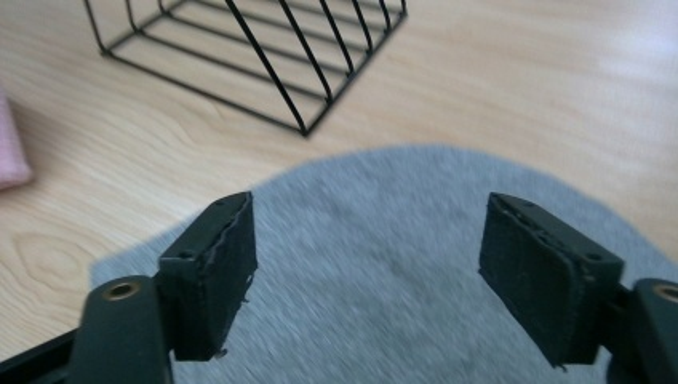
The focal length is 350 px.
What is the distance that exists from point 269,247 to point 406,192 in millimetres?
76

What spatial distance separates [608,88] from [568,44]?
5.3 cm

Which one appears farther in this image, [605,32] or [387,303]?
[605,32]

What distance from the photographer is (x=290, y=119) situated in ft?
0.74

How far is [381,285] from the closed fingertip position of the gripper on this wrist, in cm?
5.9

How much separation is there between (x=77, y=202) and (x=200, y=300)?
0.17m

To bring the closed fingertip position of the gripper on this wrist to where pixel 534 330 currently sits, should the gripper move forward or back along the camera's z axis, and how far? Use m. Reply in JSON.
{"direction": "back", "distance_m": 0.038}

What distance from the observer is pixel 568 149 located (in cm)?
20.5

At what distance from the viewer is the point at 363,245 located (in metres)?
0.17

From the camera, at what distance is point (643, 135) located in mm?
210

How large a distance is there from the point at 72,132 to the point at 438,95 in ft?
0.79

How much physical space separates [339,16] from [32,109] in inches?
9.28

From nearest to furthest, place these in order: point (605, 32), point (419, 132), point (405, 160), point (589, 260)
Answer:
1. point (589, 260)
2. point (405, 160)
3. point (419, 132)
4. point (605, 32)

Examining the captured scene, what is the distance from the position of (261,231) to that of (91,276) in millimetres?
77

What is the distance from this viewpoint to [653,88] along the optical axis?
233 mm

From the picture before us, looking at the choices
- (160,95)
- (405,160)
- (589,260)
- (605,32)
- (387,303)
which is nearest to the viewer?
(589,260)

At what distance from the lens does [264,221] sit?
0.584 feet

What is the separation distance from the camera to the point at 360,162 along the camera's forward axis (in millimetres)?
193

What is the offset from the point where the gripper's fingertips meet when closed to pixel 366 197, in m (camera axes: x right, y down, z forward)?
(0.006, -0.003, 0.070)

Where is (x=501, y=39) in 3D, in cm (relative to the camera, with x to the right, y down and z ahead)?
(12.7, -11.9, 26.9)

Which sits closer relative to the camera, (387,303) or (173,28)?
(387,303)

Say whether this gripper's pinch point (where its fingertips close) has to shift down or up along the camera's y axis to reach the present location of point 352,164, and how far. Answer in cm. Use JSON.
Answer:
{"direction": "up", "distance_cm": 2.2}

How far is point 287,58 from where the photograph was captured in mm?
260

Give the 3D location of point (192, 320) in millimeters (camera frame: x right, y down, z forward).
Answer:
(-29, 26, 68)

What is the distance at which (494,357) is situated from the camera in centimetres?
13.9

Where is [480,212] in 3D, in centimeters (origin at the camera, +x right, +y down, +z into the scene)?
(7.3, 1.0, 17.8)

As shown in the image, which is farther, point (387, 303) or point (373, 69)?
point (373, 69)
